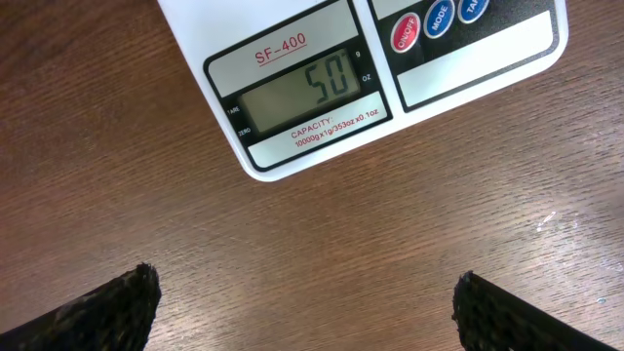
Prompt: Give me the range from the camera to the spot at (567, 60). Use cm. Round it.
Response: I'd estimate 15 centimetres.

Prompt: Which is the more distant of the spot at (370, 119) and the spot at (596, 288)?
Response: The spot at (596, 288) is farther.

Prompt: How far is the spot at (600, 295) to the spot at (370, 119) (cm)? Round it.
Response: 17 centimetres or so.

